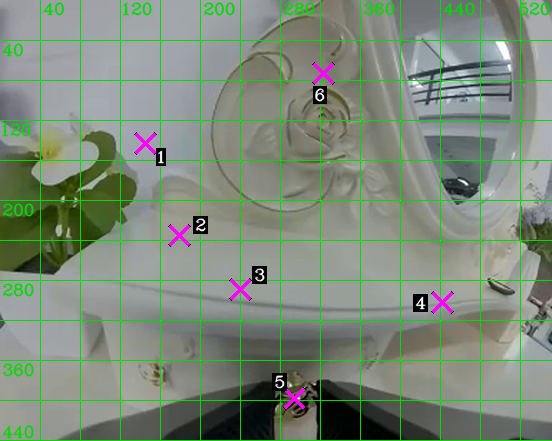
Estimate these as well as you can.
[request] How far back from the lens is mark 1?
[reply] 163 millimetres
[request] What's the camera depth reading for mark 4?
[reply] 108 millimetres
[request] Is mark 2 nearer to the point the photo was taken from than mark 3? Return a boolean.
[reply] false
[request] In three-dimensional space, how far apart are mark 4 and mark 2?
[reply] 174 millimetres
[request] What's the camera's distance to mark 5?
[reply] 82 millimetres
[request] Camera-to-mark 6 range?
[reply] 181 millimetres
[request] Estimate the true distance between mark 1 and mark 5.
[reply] 204 millimetres
